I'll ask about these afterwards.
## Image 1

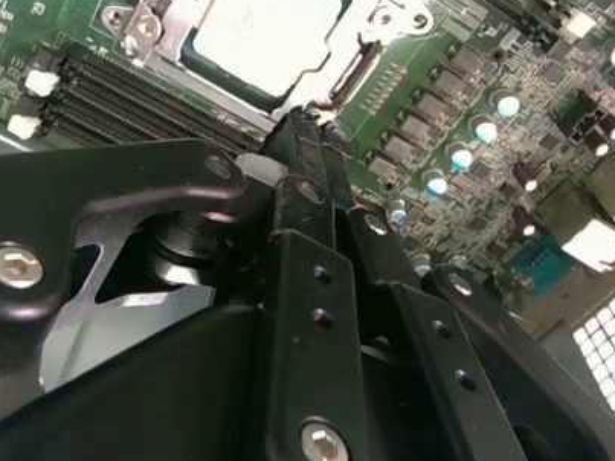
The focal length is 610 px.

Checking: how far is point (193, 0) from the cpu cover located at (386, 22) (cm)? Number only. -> 6.7
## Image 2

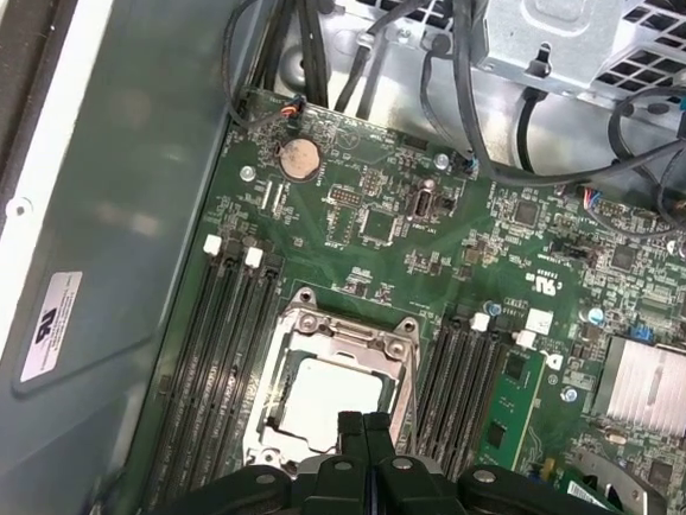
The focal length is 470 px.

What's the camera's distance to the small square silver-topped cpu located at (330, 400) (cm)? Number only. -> 23.4
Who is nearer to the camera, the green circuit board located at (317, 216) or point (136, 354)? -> point (136, 354)
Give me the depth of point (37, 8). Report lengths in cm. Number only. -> 8.9
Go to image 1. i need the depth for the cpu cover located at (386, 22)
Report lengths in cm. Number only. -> 20.7
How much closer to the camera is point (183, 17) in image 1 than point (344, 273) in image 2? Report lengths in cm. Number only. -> 4.1
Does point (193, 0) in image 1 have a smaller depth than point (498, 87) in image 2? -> Yes.
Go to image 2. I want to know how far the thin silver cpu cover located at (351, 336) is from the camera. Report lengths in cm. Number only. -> 23.7
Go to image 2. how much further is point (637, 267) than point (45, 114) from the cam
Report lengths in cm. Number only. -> 16.4
